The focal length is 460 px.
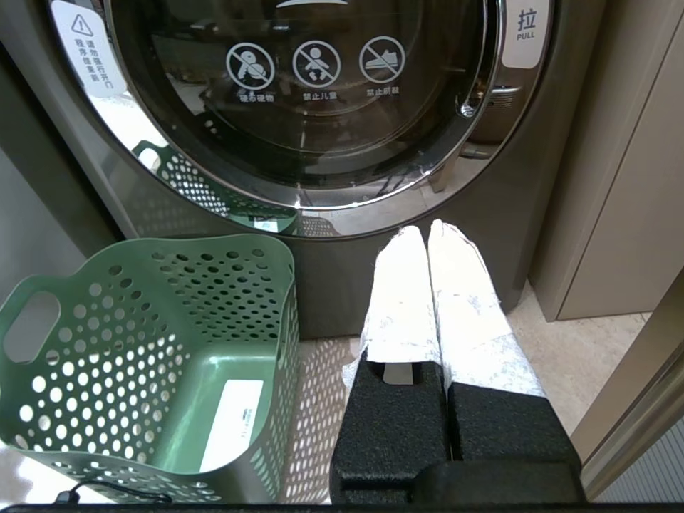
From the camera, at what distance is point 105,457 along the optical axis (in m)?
0.488

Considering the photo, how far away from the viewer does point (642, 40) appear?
477 millimetres

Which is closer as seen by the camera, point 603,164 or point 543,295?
point 603,164

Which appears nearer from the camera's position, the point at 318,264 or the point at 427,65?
the point at 427,65

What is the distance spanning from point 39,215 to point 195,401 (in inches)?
15.02

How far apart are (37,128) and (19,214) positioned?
13.7 centimetres

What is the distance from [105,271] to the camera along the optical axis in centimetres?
69.4

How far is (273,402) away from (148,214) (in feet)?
1.023

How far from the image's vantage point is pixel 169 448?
78.3 cm

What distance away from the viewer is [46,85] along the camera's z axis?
0.543 m

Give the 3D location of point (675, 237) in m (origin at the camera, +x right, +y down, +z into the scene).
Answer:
(0.520, -0.030, 0.667)

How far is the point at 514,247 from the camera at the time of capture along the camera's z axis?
0.719 metres

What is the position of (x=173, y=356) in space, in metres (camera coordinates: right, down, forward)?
(-0.286, 0.172, 0.824)

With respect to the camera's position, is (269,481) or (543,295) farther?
(543,295)

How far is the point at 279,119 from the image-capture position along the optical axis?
55.3 centimetres

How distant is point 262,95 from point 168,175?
16.8cm

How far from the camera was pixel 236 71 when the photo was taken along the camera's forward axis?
514 millimetres
